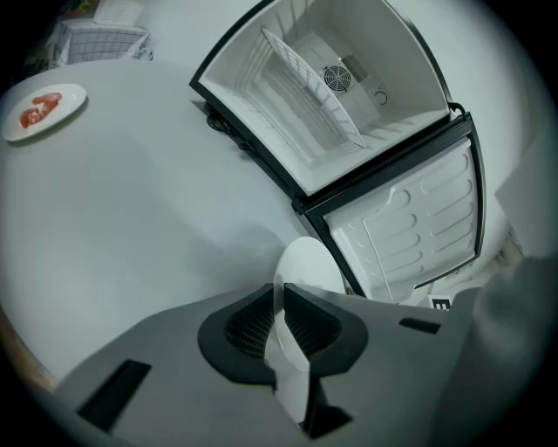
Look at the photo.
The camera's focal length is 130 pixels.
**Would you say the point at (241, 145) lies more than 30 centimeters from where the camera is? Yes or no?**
No.

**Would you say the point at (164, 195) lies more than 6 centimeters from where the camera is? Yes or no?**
Yes.

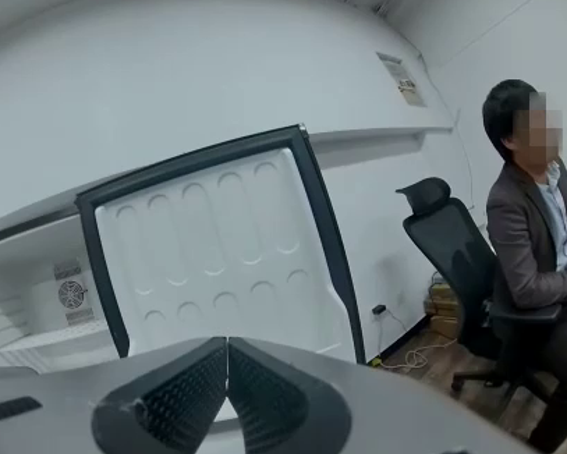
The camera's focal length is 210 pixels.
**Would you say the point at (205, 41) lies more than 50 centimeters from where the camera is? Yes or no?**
Yes.

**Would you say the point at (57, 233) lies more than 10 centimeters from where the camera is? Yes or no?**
Yes.

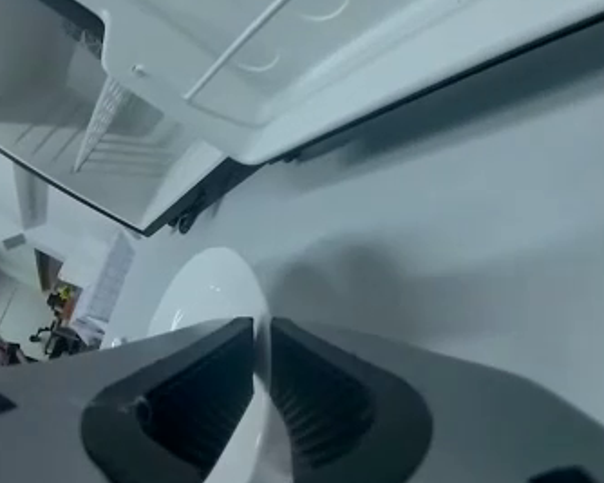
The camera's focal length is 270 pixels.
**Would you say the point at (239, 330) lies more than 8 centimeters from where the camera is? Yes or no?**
Yes.

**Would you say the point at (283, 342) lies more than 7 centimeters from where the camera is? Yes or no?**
Yes.

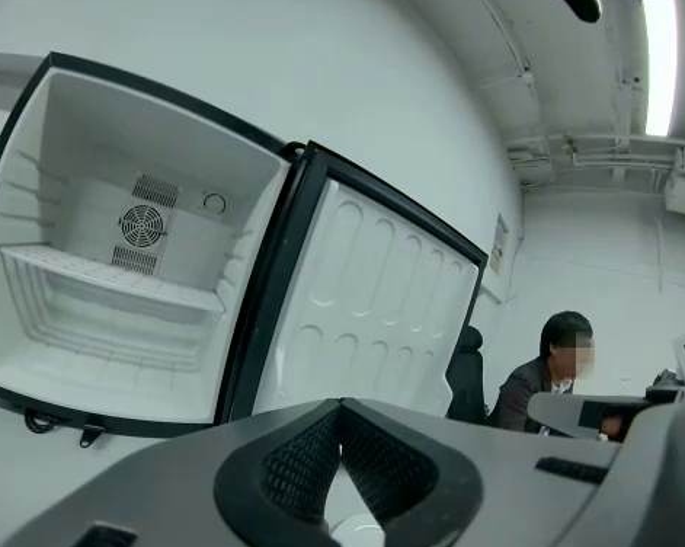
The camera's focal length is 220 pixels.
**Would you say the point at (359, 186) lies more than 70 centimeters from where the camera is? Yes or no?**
No.

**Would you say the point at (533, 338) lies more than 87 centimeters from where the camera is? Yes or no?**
Yes.

